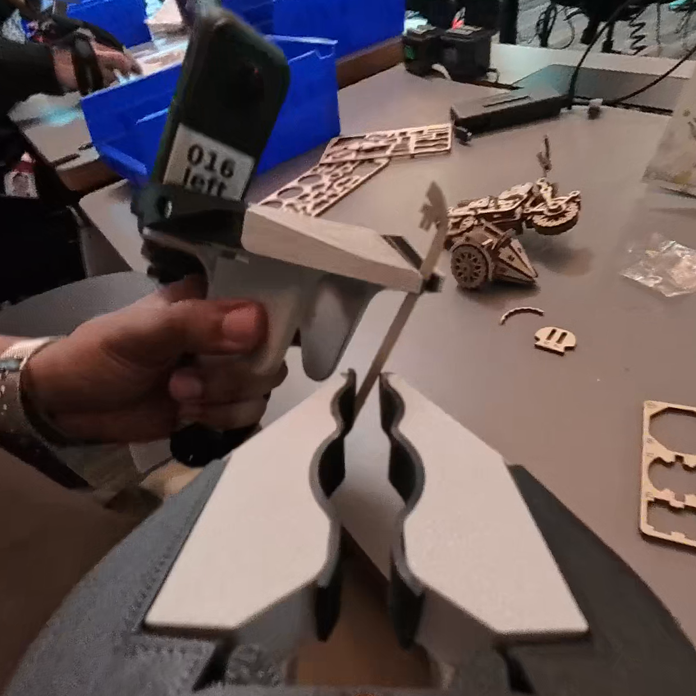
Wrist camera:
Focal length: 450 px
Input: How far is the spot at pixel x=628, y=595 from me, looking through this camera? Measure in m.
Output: 0.06 m, roughly.
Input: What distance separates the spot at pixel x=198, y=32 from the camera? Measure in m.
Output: 0.22 m from the camera.
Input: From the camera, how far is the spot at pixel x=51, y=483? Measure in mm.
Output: 213 mm.
